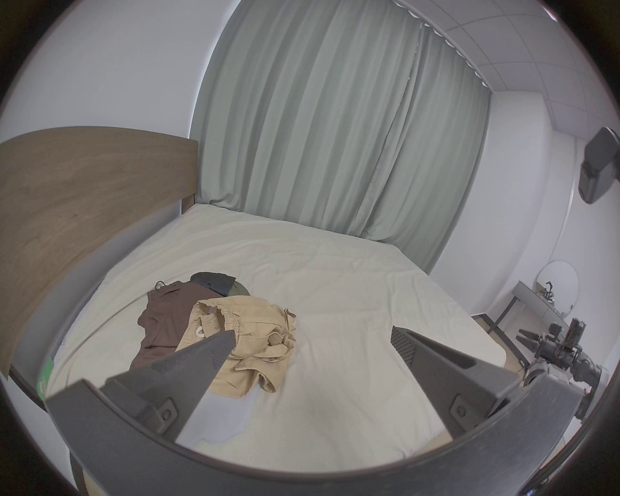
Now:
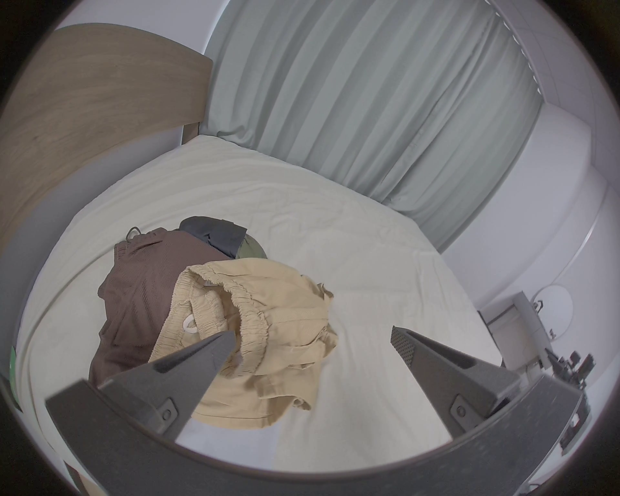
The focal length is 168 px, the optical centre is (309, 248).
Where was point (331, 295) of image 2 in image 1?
[294, 316]
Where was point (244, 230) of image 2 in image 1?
[234, 278]
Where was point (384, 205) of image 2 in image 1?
[361, 238]
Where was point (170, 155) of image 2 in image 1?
[175, 224]
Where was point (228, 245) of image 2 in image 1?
[222, 289]
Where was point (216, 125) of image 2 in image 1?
[208, 195]
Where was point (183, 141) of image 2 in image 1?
[183, 211]
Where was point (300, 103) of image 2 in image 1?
[272, 168]
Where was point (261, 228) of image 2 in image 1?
[247, 276]
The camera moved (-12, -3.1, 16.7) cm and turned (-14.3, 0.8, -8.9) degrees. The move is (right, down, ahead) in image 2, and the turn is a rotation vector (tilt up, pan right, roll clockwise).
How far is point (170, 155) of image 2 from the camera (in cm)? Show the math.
Match in image 1: (175, 224)
Lens distortion: too large to triangulate
Depth by eye ≈ 52.5 cm
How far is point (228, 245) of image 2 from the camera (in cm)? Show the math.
Match in image 1: (222, 289)
Lens distortion: too large to triangulate
Depth by eye ≈ 31.4 cm
